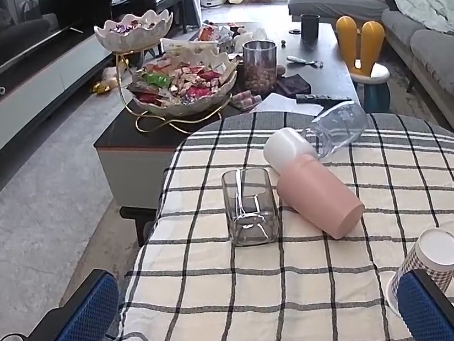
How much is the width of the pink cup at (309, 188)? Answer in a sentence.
The pink cup at (309, 188) has a width of 6.7 centimeters.

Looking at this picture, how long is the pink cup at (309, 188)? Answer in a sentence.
The object referred to as the pink cup at (309, 188) is roughly 11.8 centimeters long.

